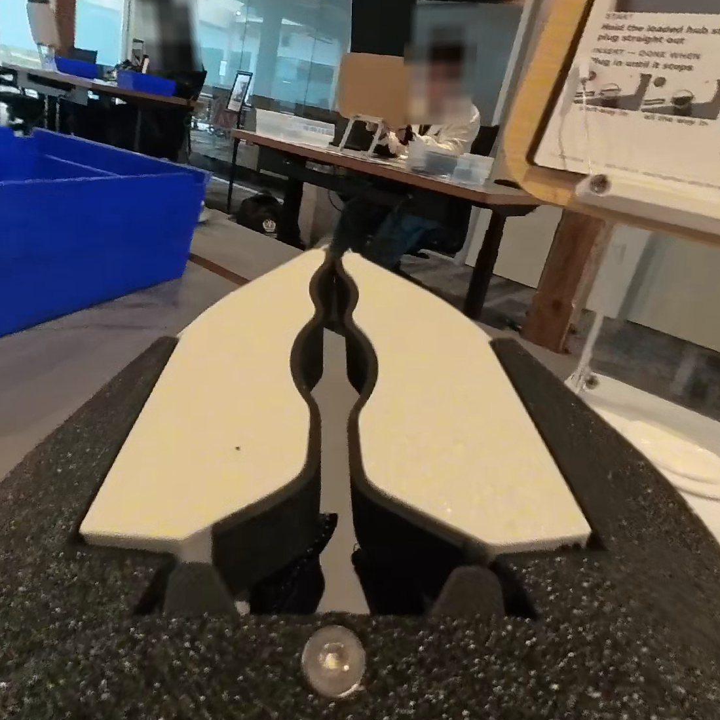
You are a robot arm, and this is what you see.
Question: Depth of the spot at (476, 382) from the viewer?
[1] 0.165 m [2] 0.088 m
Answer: 2

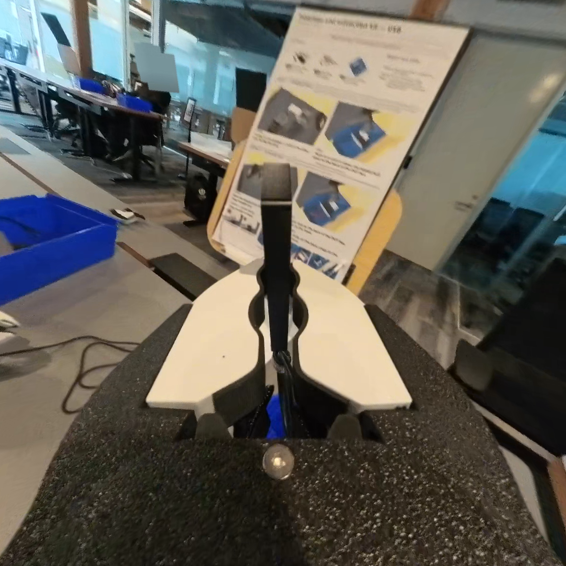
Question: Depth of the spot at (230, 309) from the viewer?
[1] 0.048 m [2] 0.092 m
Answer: 2

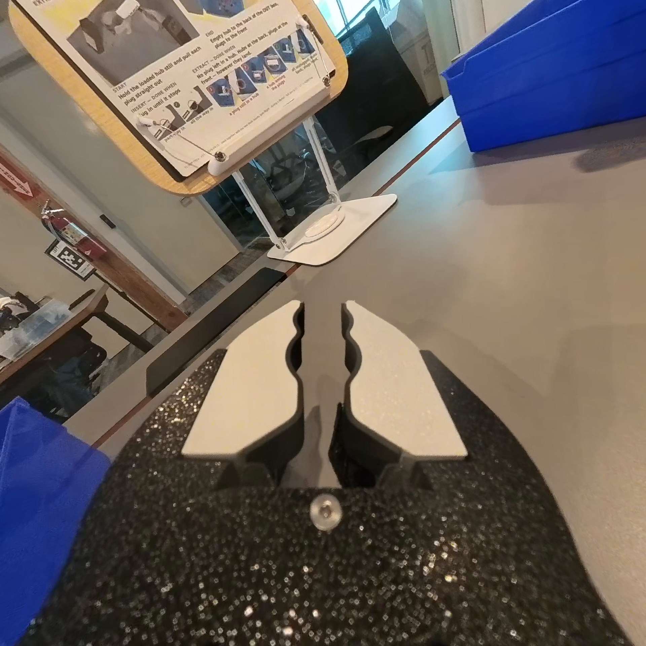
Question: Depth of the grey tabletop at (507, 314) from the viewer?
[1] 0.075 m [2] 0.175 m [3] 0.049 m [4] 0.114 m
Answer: 2

